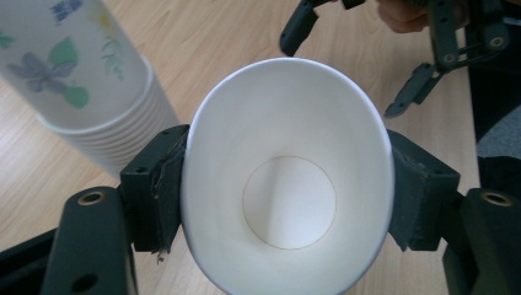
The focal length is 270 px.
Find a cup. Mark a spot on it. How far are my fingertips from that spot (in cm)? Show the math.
Where the fingertips would meet: at (284, 152), depth ≈ 11.2 cm
Cup: at (286, 178), depth ≈ 11.4 cm
Ahead = object depth − fingertip depth = 11.4 − 11.2 = 0.2 cm
Right of the fingertips ≈ 0.1 cm
Down from the fingertips ≈ 1.1 cm
Straight-line distance = √(ahead² + right² + down²) = √(0.2² + 0.1² + 1.1²) = 1.1 cm
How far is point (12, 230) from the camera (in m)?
0.23
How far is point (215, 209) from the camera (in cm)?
9.5
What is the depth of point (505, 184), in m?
0.28
